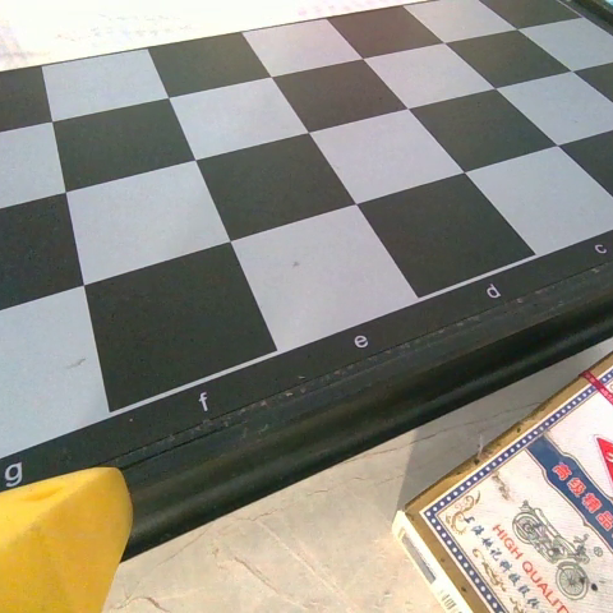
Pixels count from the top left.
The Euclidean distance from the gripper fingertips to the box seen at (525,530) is 5 centimeters.
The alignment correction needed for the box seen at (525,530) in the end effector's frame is 4 centimeters to the right and 3 centimeters down.
